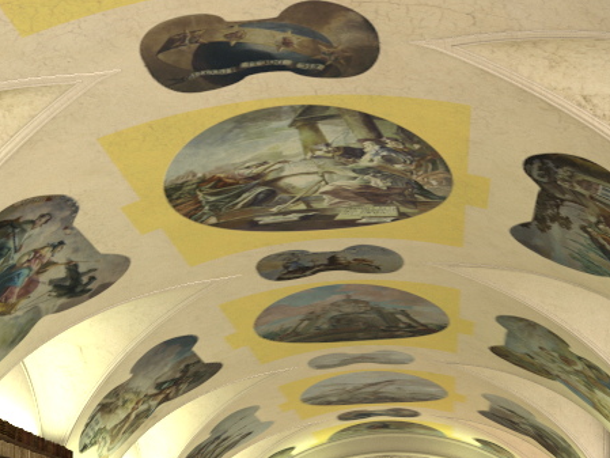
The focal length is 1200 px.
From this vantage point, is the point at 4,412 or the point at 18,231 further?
the point at 4,412

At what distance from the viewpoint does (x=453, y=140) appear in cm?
1456

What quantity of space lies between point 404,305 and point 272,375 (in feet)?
19.5

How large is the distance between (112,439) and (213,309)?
4.47 metres

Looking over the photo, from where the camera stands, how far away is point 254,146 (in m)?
15.1

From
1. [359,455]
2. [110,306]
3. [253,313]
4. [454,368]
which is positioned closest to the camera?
[110,306]

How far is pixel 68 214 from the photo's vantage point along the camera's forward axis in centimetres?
1536

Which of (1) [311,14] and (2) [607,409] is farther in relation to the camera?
(2) [607,409]

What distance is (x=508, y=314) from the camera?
21416 mm

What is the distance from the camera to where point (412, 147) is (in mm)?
15006

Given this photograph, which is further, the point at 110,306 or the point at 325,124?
the point at 110,306

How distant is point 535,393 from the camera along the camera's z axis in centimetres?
2764

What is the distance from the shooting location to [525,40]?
11814mm

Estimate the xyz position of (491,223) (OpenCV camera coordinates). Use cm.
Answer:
(258, -6, 1707)

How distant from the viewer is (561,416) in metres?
27.9

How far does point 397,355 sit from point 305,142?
505 inches

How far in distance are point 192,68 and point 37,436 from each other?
9.00m

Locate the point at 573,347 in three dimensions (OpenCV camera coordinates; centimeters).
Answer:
(468, 207, 2124)

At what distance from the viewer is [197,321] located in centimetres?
2168

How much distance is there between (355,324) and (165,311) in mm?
5047

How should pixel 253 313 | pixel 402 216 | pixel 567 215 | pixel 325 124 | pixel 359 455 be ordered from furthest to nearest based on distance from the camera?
1. pixel 359 455
2. pixel 253 313
3. pixel 402 216
4. pixel 567 215
5. pixel 325 124

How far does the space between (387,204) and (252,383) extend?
456 inches

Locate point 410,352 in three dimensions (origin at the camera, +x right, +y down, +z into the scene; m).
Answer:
(2.34, 2.74, 26.66)
